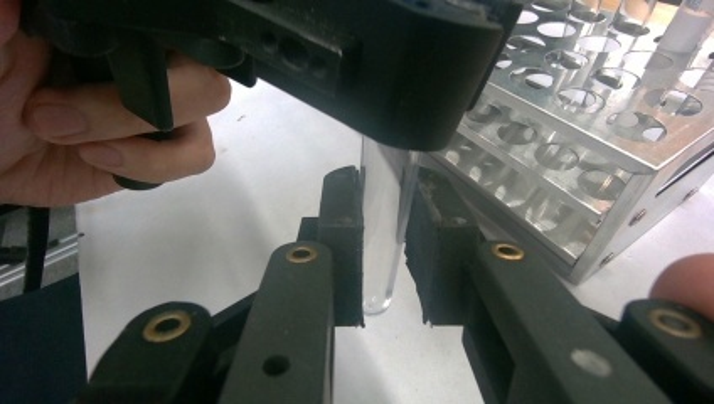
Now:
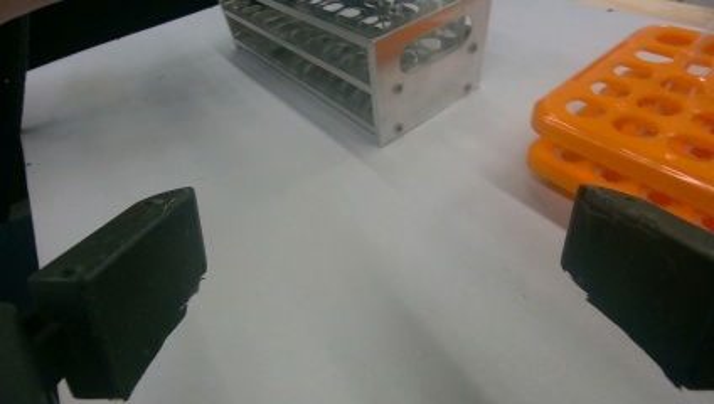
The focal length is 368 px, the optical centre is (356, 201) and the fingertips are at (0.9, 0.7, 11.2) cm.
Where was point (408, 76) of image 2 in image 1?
[656, 200]
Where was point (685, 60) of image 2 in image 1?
out of view
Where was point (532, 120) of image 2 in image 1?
out of view
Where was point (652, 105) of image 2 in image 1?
out of view
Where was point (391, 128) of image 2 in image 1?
[599, 262]
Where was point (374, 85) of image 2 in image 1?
[617, 220]
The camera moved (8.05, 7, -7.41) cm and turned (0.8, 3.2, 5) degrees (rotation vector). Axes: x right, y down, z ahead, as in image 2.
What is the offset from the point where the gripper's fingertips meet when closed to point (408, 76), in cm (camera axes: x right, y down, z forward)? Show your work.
Same point in image 1: (656, 200)
Lens distortion: small
With the camera's turn undone = (656, 200) rotated by (-0.8, -3.2, -5) degrees = (622, 181)
Shift in x = 622 - 408 = 214 px
Pixels from centre = 622 - 356 = 266 px
Depth = (focal length * move right - pixels from centre * move ahead) / shift = (368 * 8.05 - 266 * (-7.41)) / 214 = (2962.4 - (-1971.06)) / 214 = 4933.46 / 214 = 23.1 cm
Right of the camera = (x - centre x) * depth / focal length = (408 - 356) * 23.1 / 368 = 3.3 cm
Down from the camera = (y - centre y) * depth / focal length = (76 - 201) * 23.1 / 368 = -7.8 cm
From the fingertips = (right, down, depth) - fingertips = (3.3, -7.8, 23.1) - (0.9, 0.7, 11.2) = (2.4, -8.5, 11.9) cm
Would the fingertips close on that exact spot? no
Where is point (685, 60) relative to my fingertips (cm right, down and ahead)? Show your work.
Same point in image 1: out of view, so can't triangulate
Depth by eye ≈ 19.2 cm
Right of the camera ≈ 17.3 cm
Down from the camera ≈ -7.5 cm
From the fingertips = (right, down, depth) - fingertips = (17.3, -7.5, 19.2) - (0.9, 0.7, 11.2) = (16.4, -8.2, 8.0) cm
Would the fingertips close on that exact spot? no
